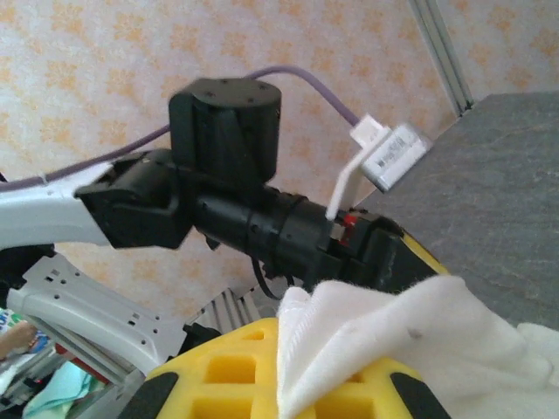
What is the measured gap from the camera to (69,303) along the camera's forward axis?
0.388 metres

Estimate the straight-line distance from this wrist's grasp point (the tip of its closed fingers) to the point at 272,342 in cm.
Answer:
1.8

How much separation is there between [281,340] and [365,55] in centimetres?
78.4

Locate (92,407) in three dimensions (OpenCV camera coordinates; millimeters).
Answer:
(-406, 426, 718)

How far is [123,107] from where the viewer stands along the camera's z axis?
2.066 ft

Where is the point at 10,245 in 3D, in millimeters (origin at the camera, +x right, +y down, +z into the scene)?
(-272, 39, 337)

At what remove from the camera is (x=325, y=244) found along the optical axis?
20.0 centimetres

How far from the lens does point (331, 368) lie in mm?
62

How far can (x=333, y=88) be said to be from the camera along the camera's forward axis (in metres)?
0.743

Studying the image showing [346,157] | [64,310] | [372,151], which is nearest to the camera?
[372,151]

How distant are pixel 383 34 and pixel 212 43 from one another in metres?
0.375

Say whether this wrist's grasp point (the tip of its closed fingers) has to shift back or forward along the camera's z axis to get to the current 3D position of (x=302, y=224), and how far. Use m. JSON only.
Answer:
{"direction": "forward", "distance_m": 0.134}

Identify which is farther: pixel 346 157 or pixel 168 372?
pixel 346 157

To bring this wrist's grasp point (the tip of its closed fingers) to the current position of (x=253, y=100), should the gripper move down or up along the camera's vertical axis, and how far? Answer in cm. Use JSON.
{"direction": "up", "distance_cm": 10.0}

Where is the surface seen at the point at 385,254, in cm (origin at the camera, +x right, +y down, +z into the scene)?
(6.0, 2.8, 20.0)

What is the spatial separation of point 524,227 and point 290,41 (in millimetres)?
532

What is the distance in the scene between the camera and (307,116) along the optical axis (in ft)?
2.437

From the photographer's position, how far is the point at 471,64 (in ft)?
2.502

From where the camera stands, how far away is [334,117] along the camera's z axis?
2.501 feet

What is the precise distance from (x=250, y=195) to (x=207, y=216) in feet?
0.133

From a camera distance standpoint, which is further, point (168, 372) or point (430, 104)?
point (430, 104)

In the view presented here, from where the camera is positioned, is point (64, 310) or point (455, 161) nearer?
point (64, 310)

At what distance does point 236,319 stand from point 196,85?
1.801 ft

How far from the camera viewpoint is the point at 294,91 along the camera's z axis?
0.719m

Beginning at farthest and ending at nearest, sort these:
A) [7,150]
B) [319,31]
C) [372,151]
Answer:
[319,31] > [7,150] > [372,151]

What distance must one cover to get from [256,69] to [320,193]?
307mm

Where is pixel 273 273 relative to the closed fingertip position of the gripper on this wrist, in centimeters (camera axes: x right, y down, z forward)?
(-0.7, 1.4, 15.7)
